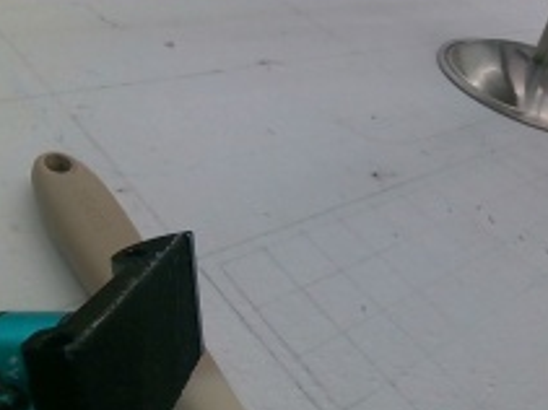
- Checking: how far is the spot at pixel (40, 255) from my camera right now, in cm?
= 20.4
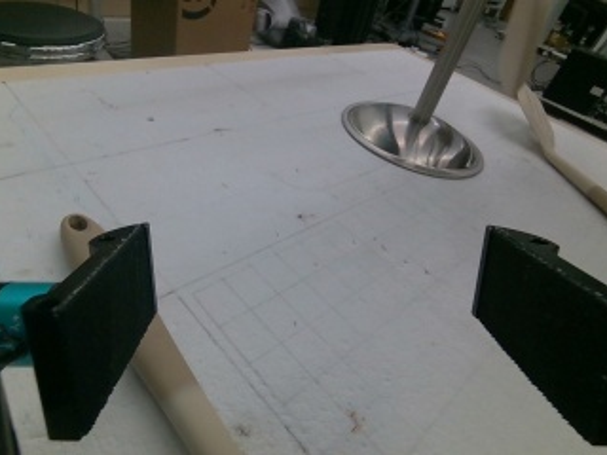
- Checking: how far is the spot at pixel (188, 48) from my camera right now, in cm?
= 169.3
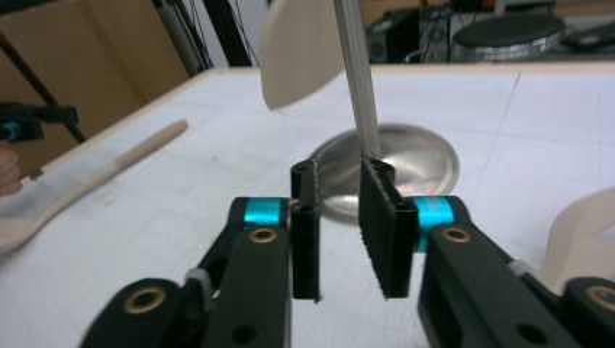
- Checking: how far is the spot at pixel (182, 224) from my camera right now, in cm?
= 31.2
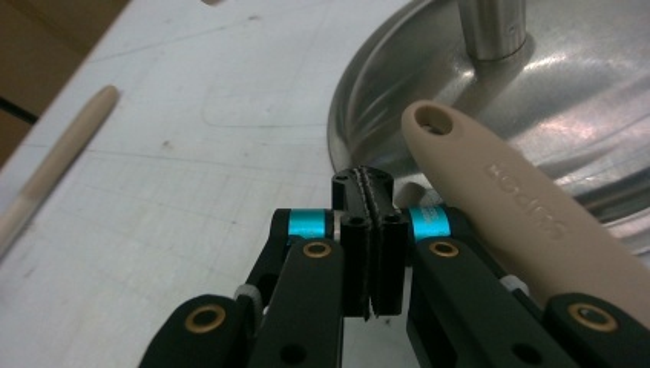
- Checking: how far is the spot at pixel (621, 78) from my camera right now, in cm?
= 9.6
